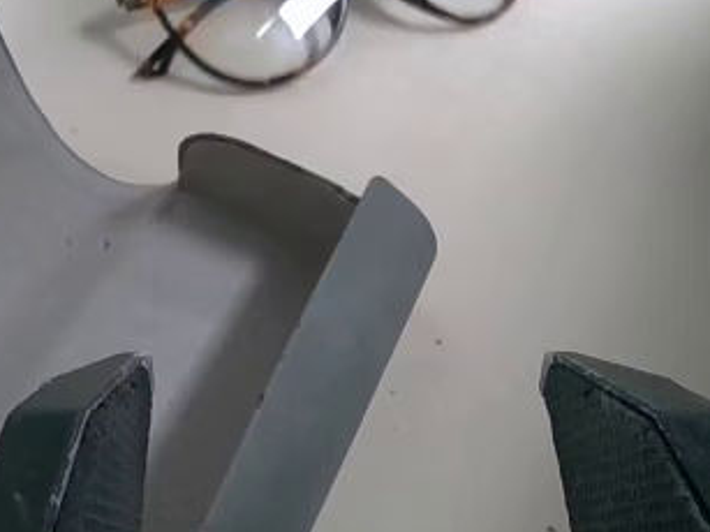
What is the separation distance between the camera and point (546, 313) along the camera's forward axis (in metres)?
0.20

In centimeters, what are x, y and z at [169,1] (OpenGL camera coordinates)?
(-5.2, 7.4, -25.2)

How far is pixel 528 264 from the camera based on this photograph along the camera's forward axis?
210 mm

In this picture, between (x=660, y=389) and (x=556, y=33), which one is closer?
(x=660, y=389)

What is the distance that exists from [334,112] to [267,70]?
0.02 m

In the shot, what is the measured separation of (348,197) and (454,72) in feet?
0.26

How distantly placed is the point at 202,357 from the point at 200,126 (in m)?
0.07

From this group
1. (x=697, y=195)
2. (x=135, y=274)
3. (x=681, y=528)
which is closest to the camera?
(x=681, y=528)

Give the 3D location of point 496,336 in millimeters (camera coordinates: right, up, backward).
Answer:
(30, -15, -196)

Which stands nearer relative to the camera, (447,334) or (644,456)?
(644,456)

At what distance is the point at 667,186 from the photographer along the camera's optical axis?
232mm

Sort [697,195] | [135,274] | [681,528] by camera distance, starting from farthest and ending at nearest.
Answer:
[697,195], [135,274], [681,528]

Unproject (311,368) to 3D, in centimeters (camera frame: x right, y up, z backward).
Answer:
(-0.8, -1.7, -15.3)

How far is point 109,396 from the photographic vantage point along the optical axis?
0.08 metres

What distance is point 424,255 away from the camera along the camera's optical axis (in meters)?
0.18

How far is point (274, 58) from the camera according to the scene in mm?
243

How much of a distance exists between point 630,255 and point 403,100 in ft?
0.23

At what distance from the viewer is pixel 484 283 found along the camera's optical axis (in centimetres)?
20.5

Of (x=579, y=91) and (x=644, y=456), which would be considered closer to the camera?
(x=644, y=456)

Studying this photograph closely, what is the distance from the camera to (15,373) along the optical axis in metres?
0.18

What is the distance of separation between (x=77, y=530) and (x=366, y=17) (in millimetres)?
211

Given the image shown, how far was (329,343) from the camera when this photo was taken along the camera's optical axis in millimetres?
157

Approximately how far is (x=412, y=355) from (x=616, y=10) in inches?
5.50
